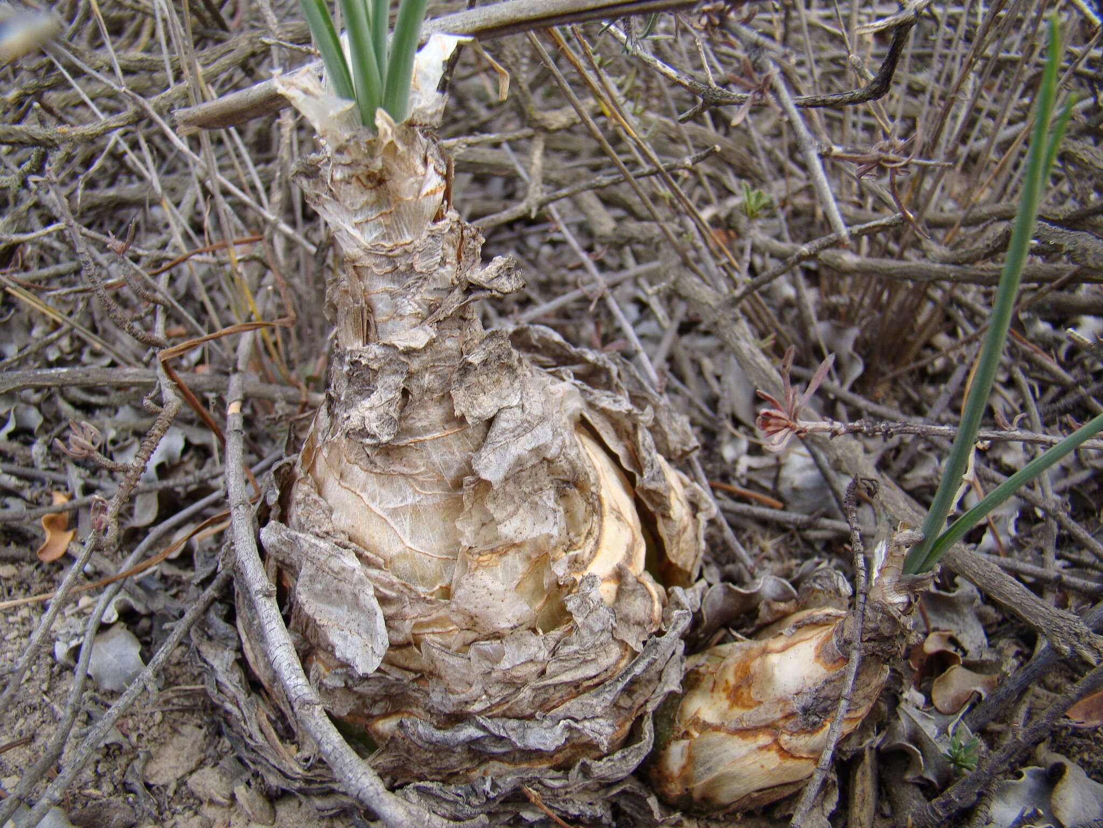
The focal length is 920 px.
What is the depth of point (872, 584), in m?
0.188
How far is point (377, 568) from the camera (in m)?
0.187
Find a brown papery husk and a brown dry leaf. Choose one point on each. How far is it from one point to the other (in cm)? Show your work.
Brown papery husk: at (471, 504), depth ≈ 18.9 cm
Brown dry leaf: at (55, 532), depth ≈ 24.2 cm
Gap across the image ≈ 11.5 cm
Depth gap = 24.2 - 18.9 = 5.3 cm
Total distance = sqrt(gap across the image^2 + depth gap^2) = sqrt(11.5^2 + 5.3^2) = 12.7 cm
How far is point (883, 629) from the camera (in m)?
0.188
